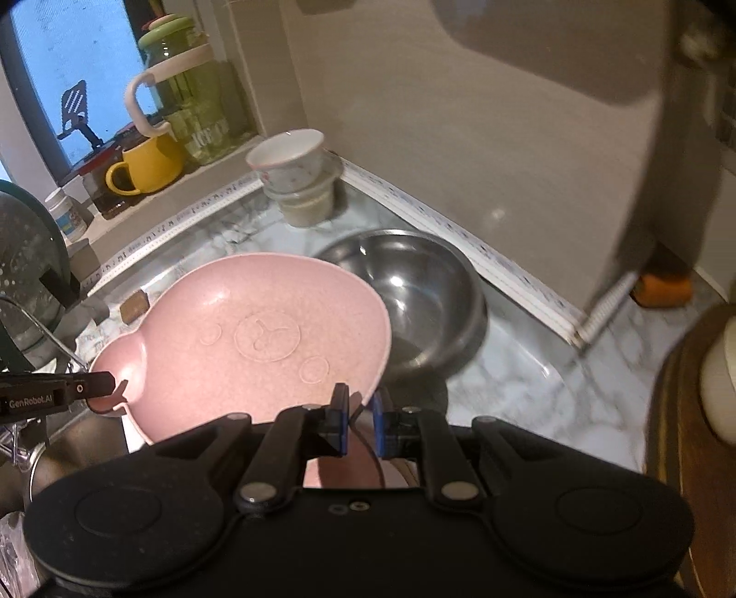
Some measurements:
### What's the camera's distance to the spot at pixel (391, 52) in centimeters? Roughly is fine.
26

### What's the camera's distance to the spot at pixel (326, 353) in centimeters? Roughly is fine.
20

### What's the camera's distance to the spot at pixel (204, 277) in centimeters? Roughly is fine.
23

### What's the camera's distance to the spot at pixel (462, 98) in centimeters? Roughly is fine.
24

